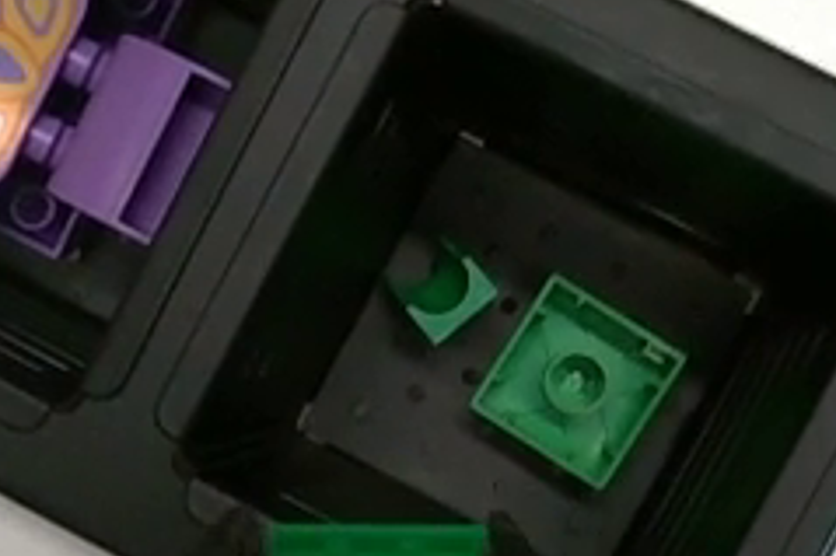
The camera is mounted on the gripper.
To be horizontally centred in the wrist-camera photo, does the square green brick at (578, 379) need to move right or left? left
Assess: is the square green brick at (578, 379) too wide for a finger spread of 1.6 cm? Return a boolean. True
